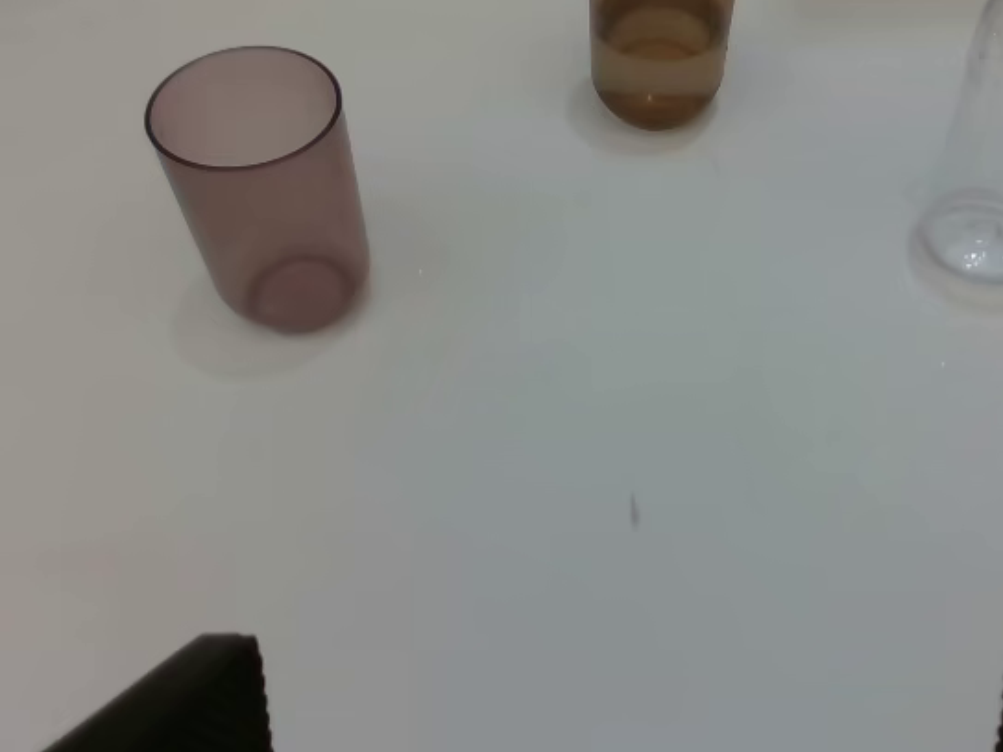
> Which side of the photo is the pinkish-mauve cup not on, right or left?
right
> Turning the image 90 degrees clockwise, in which half would the pinkish-mauve cup land, top or bottom?
top
